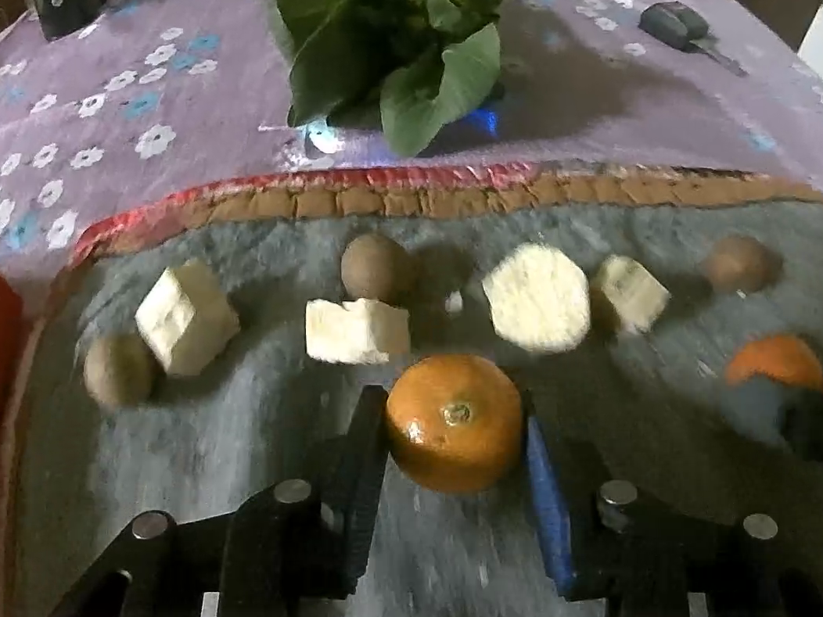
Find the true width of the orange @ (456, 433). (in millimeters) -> 31 mm
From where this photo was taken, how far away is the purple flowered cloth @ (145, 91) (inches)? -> 8.9 in
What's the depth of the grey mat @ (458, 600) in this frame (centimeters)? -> 10.5 cm
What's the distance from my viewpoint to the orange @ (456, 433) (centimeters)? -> 10.2 cm
